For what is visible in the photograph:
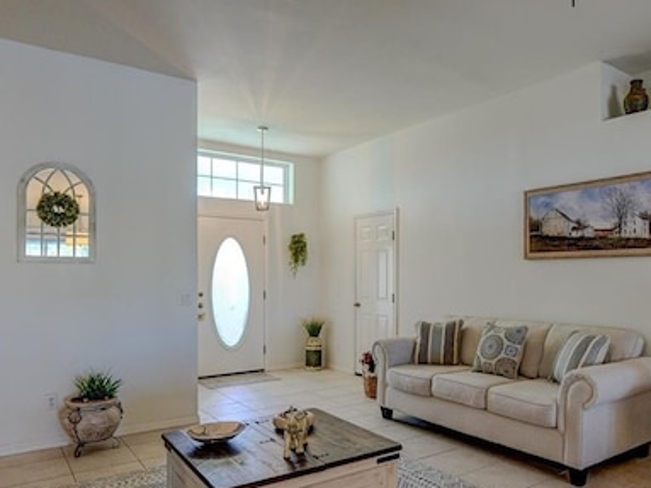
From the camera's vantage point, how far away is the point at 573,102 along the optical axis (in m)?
3.97

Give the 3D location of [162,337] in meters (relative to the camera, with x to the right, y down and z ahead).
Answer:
(-1.32, 0.79, 4.53)

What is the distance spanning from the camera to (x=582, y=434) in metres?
2.77

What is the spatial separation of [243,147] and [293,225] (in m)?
1.17

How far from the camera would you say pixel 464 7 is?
10.2 ft

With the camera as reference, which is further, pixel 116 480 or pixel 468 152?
pixel 468 152

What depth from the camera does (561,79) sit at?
4.06 m

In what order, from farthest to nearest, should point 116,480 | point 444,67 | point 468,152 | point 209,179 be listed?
point 209,179 > point 468,152 > point 444,67 > point 116,480

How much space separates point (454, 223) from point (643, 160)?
76.5 inches

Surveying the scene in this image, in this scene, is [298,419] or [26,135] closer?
[298,419]

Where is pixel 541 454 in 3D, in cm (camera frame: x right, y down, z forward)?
(134, 132, 299)

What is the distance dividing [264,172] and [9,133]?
3.46 meters

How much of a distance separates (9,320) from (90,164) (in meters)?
1.27

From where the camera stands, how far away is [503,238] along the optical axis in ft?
14.9

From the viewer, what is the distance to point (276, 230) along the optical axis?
719 centimetres

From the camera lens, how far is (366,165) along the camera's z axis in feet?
21.4

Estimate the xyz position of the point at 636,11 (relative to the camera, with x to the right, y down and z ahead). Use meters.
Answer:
(1.87, -1.40, 3.00)

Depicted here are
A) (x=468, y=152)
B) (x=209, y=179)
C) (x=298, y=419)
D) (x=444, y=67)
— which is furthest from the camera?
(x=209, y=179)

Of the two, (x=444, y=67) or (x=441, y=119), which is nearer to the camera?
(x=444, y=67)

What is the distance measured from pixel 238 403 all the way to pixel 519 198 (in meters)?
3.31

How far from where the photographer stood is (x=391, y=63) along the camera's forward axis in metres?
4.03

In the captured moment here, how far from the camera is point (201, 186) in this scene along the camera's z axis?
6.89m

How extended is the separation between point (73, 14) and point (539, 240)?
11.9 feet
